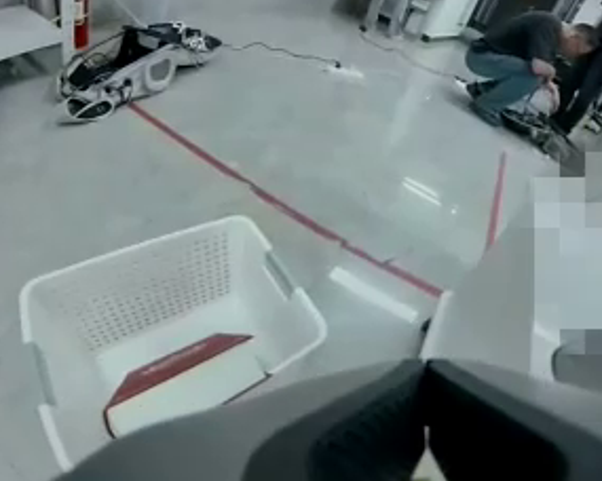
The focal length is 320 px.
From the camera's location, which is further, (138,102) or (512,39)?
(512,39)

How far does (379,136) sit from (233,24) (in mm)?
1434

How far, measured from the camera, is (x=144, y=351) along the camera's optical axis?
57.2 cm

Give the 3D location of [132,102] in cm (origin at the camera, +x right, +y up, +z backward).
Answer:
(-61.9, 45.7, -109.0)

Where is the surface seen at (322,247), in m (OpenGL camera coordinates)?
(0.051, -0.019, -0.807)

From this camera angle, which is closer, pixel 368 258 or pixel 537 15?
pixel 368 258

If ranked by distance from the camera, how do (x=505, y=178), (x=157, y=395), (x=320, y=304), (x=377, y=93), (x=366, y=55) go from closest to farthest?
(x=157, y=395) < (x=320, y=304) < (x=505, y=178) < (x=377, y=93) < (x=366, y=55)

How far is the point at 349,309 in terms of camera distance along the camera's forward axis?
0.699m

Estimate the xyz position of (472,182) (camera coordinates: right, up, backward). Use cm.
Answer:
(69.3, 23.7, -116.6)

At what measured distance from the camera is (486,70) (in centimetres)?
160.7

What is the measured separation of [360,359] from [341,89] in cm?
134.6

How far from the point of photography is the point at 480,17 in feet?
14.309

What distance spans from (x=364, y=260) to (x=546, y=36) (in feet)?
5.926

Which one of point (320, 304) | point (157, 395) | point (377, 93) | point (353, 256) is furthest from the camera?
point (377, 93)

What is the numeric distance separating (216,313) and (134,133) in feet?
2.185

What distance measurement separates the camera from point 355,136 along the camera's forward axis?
4.018ft

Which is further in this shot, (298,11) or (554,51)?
(298,11)

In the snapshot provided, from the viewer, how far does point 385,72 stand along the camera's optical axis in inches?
75.11

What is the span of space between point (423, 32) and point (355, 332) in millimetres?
3912

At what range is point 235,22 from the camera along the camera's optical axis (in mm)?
1962

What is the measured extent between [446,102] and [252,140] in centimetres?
144.6

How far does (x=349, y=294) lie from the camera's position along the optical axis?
72.5 centimetres

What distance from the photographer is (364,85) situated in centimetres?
164.2
